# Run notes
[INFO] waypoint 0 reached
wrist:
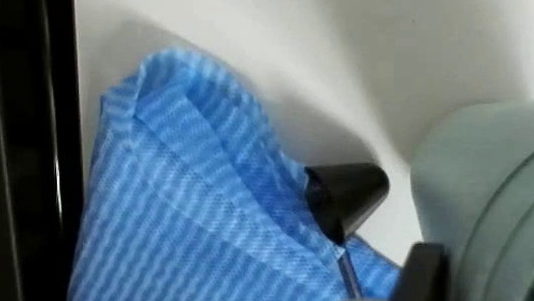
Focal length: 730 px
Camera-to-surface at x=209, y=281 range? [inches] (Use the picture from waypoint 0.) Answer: 13
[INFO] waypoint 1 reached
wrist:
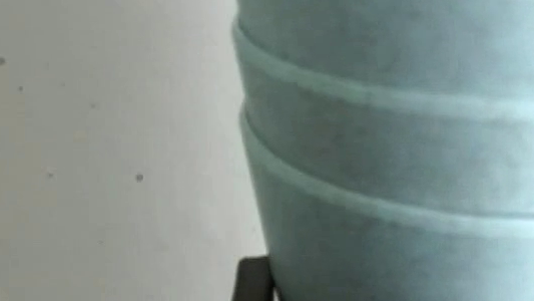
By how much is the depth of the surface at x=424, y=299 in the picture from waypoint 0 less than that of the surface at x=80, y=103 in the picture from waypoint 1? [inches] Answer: 5
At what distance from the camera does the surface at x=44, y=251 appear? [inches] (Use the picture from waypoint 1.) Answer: 11
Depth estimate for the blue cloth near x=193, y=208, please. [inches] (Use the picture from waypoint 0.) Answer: 12
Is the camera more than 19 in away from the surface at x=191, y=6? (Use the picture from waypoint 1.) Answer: No.
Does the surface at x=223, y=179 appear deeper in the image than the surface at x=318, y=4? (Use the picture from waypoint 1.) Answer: Yes.
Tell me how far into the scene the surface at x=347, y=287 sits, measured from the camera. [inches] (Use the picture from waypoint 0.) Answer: 12
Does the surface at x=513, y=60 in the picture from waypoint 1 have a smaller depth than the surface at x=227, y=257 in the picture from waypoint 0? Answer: Yes.
